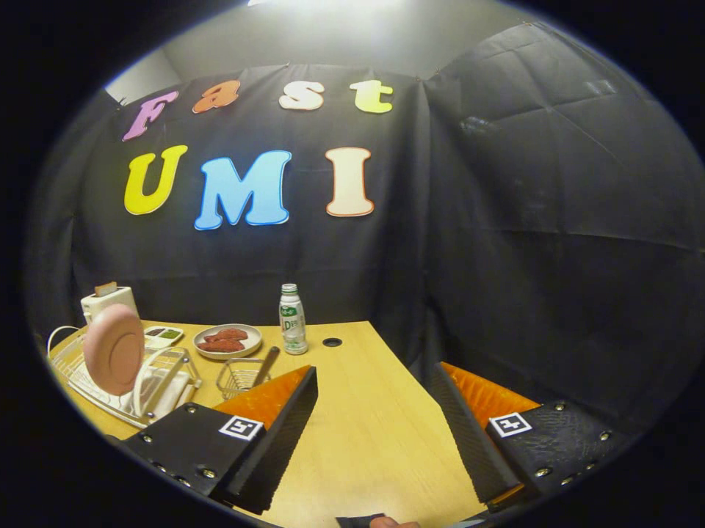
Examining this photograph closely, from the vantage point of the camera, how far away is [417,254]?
2.872 ft

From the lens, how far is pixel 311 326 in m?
0.771

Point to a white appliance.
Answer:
(109, 301)

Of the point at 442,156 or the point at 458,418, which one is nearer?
the point at 458,418

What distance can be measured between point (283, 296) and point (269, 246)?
0.304 meters

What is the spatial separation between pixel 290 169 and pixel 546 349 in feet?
3.339

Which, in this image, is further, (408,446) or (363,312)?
(363,312)

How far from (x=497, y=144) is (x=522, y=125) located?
0.117 metres

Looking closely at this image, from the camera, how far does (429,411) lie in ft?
1.026

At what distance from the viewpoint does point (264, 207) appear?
77.5cm

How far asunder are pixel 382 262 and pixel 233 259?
0.533 metres

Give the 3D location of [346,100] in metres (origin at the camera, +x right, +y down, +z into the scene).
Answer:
(-0.053, -0.811, 0.804)

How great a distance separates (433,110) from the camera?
77.5 centimetres

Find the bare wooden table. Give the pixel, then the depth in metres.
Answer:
(371, 440), 0.260 metres

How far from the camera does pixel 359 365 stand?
19.34 inches

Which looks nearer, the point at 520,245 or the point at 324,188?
the point at 520,245

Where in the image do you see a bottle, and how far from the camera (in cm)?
(292, 320), 54.9 cm

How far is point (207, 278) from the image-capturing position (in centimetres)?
73.9

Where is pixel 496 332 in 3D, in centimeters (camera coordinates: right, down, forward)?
(41.0, 22.5, 57.4)

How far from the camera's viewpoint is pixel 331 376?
1.458 feet
